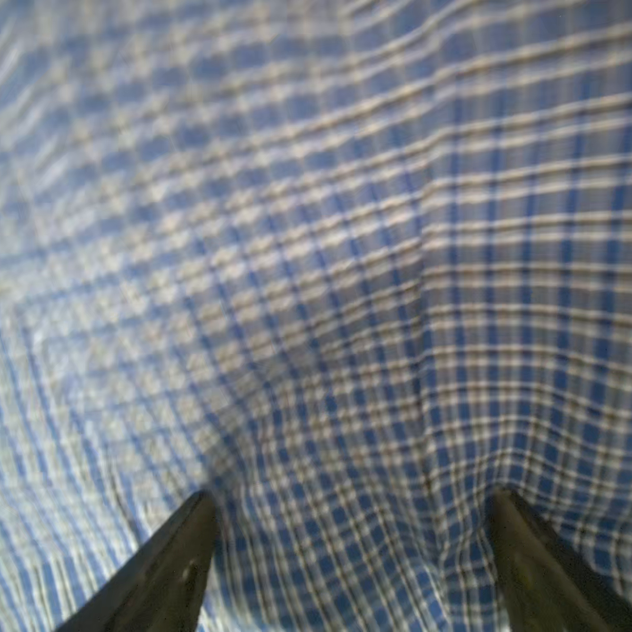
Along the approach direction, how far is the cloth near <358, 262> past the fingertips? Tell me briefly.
0.014 m along the approach axis.
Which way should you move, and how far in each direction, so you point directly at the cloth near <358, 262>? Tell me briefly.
Slide 0.001 m to the right and 0.060 m up.
